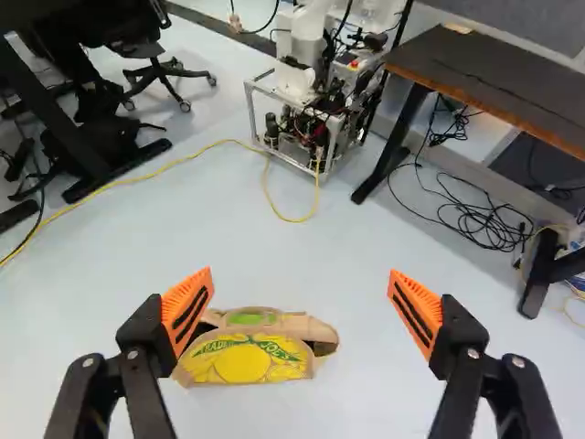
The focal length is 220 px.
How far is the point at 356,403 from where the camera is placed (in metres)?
0.716

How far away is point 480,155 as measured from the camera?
1.164 metres

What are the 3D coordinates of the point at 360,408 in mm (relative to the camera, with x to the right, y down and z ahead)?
(200, 598, 710)

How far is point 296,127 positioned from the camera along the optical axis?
1.119 m

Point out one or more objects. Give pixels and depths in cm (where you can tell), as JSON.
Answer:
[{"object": "paper bag", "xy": [245, 362], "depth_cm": 64.6}, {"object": "yellow cord", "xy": [182, 159]}]

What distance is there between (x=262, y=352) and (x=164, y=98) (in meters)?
1.872

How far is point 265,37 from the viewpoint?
229.7cm

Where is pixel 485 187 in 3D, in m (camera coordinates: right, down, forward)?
(1.072, -0.229, 1.241)

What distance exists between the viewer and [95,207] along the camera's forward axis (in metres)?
1.071

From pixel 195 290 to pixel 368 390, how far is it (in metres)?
0.838

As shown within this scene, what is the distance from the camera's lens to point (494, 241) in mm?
1070

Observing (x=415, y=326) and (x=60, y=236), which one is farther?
(x=60, y=236)

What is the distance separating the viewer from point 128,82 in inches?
66.28

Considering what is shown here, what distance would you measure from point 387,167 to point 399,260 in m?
0.485

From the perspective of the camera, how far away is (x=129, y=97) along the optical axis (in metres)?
1.419

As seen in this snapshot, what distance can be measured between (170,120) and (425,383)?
6.443ft

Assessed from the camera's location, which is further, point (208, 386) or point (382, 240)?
point (382, 240)

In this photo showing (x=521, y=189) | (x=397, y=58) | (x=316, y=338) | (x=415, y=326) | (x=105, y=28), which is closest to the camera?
(x=415, y=326)
